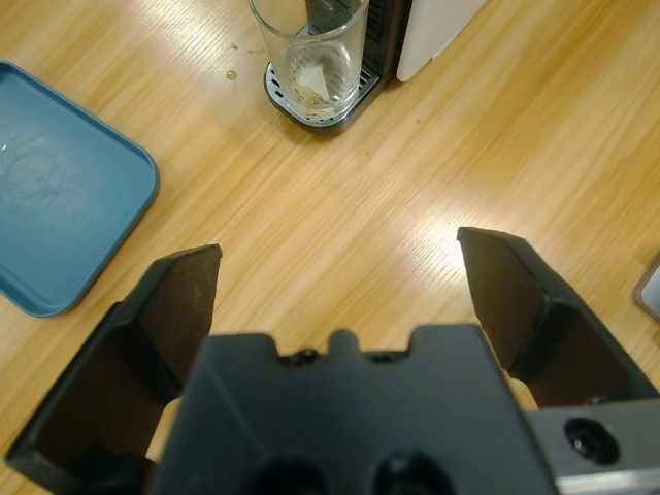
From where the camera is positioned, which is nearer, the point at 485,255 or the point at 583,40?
the point at 485,255

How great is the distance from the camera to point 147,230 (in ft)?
0.888

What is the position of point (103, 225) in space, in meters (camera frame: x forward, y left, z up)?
(0.270, 0.206, 0.037)

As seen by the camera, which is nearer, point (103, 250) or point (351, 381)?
point (351, 381)

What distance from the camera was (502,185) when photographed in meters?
0.273

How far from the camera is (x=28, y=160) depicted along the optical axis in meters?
0.277

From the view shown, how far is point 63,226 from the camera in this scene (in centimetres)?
27.0

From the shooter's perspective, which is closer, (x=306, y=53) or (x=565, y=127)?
(x=306, y=53)

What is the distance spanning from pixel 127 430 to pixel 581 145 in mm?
373

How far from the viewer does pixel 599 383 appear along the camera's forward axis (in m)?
0.063

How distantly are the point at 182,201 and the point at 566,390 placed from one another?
29.3cm

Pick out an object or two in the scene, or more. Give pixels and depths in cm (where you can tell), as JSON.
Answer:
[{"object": "blue tray", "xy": [62, 221], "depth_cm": 27.1}, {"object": "glass", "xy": [310, 53]}]

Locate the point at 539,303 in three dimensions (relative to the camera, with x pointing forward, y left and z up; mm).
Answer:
(74, -49, -9)

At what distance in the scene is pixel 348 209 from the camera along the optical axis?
272mm

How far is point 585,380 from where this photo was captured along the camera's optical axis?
0.220 ft

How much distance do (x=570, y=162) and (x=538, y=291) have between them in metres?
0.277

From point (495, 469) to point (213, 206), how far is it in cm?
28.0

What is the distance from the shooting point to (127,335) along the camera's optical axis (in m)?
0.071
